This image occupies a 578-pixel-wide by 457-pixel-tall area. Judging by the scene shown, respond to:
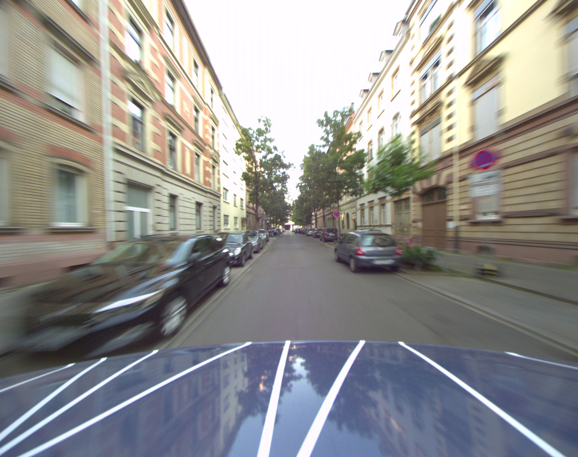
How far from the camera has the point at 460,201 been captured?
1075cm

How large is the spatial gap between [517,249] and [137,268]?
12029 millimetres

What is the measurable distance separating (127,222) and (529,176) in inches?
596

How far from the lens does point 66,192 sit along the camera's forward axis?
23.4 feet

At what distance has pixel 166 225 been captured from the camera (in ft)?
38.5

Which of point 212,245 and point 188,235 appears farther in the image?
point 188,235

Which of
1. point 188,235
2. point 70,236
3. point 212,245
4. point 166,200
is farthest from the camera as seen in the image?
point 188,235

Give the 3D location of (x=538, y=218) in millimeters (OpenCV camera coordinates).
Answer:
(8264, -330, 7320)

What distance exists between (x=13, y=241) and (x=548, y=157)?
15222 mm

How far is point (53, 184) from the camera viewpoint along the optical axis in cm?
670

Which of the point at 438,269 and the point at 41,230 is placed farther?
the point at 438,269

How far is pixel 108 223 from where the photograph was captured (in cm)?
791

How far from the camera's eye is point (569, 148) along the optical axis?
657 centimetres

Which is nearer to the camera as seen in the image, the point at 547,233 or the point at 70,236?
the point at 70,236

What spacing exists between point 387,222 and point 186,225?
51.3ft

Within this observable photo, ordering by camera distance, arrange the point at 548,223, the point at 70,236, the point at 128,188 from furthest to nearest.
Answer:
the point at 128,188 → the point at 548,223 → the point at 70,236

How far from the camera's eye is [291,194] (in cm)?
5235

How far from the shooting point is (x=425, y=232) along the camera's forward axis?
13994mm

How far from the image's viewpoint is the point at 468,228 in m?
10.3

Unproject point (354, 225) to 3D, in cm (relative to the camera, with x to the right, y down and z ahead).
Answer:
(855, -36, 2876)

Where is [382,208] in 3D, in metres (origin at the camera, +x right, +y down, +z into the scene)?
(8.57, -1.81, 20.19)

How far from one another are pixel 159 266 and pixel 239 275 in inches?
143

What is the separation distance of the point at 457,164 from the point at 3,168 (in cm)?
1600
